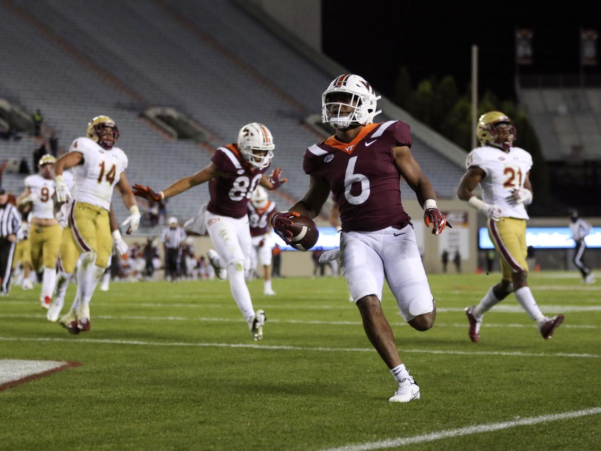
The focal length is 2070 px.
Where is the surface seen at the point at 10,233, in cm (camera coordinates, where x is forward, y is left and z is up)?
(3439, 482, -13)

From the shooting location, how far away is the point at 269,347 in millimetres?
16593

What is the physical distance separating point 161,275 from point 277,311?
34.7 meters

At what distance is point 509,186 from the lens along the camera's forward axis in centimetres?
1782

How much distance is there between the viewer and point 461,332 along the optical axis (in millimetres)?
19583

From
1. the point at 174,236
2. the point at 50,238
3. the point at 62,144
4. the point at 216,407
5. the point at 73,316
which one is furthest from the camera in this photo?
the point at 62,144

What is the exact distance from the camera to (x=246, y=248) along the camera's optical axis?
18686 millimetres

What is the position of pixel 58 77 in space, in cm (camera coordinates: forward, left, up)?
(7241, 850, 518)

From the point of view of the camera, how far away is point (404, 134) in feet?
37.9

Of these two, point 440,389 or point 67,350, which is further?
point 67,350

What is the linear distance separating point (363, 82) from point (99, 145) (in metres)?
7.62

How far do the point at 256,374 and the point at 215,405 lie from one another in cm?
252

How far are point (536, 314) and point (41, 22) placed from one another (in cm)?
6261

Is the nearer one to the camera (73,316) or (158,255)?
(73,316)

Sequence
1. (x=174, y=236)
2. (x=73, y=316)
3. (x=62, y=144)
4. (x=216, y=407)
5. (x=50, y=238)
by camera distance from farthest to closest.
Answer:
(x=62, y=144), (x=174, y=236), (x=50, y=238), (x=73, y=316), (x=216, y=407)

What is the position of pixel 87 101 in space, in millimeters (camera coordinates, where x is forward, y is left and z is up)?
(71226, 7334, 4267)

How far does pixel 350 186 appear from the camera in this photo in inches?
453

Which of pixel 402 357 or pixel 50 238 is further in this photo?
pixel 50 238

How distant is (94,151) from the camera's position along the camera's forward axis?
61.4 feet

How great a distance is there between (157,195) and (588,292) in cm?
2220

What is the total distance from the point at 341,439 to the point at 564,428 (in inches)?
44.0

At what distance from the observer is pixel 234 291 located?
17.7 meters

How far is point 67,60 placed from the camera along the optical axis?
74972mm
